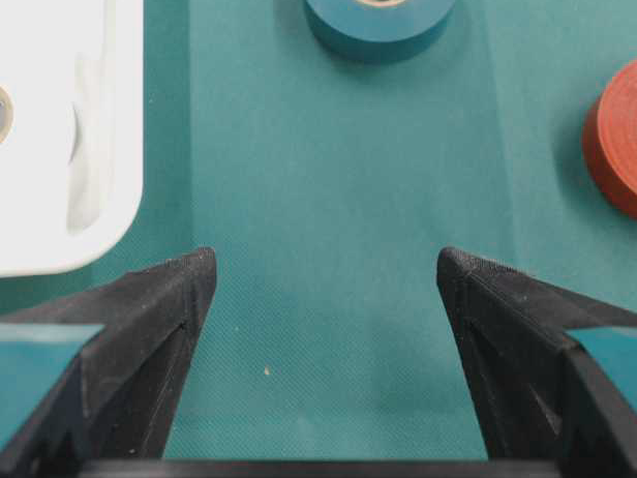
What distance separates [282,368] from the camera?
0.258 m

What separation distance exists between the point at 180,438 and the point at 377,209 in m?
0.121

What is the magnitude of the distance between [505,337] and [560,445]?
2.5cm

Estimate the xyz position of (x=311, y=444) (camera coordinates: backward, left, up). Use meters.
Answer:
(-0.249, 0.003, -0.078)

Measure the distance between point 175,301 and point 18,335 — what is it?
0.041 meters

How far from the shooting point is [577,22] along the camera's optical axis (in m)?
0.305

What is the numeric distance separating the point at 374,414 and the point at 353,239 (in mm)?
70

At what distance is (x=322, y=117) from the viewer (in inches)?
11.40

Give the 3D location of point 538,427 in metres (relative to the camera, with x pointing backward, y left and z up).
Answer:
(-0.126, -0.042, -0.036)

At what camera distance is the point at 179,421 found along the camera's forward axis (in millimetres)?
251

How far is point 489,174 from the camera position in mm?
282

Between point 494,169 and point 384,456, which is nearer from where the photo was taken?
point 384,456

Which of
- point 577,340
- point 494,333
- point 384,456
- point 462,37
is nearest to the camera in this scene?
point 577,340

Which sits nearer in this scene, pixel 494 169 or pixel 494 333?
pixel 494 333

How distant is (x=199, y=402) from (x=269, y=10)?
178 millimetres

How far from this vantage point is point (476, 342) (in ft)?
0.456

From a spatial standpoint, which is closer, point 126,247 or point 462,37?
point 126,247

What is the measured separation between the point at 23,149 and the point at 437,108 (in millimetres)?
176

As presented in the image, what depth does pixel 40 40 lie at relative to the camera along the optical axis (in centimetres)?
29.8

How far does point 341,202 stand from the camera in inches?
10.95

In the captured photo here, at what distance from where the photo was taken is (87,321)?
0.108 meters

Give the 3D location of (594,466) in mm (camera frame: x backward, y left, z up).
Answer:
(-85, -35, -29)

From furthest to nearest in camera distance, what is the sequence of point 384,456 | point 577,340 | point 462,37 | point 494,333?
point 462,37 → point 384,456 → point 494,333 → point 577,340
